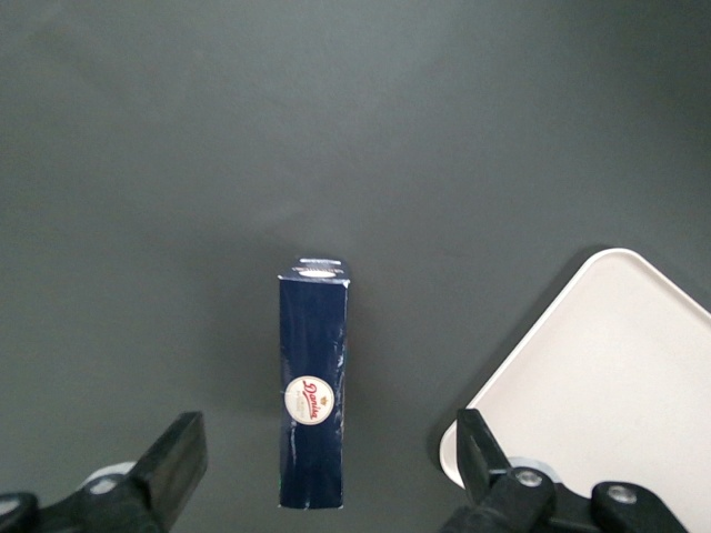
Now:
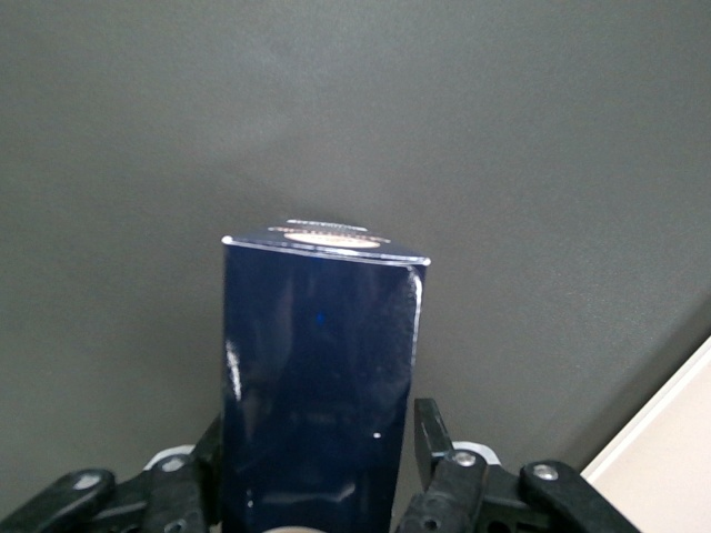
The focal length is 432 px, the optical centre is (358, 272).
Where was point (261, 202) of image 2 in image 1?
[286, 249]
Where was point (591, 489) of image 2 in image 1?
on the gripper
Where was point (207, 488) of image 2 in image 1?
on the gripper
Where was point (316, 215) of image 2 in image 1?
[315, 255]
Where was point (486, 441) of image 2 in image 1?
[422, 380]
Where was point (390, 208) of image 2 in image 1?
[356, 248]
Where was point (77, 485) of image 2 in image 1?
on the gripper
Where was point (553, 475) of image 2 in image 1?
on the gripper
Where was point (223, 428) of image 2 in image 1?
on the gripper
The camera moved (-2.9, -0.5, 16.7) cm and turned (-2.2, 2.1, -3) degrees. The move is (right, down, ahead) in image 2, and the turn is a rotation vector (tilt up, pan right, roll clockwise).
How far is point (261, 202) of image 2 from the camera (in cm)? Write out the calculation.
Match in image 1: (286, 249)
Lens distortion: small
Corrected for the turn = (286, 249) rotated by (2.2, -2.1, 3) degrees = (271, 228)
Shift in y = 228 - 202 = 26 px
Pixels from centre = 228 - 272 = -44 px
Depth = (focal length * move down - pixels from centre * move ahead) / shift = (432 * (-0.5) - (-44) * 16.7) / 26 = (-216 - (-734.8)) / 26 = 518.8 / 26 = 20.0 cm
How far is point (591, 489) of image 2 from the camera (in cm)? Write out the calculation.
Match in image 1: it moves with the camera, so can't triangulate
Estimated depth ≈ 9.7 cm
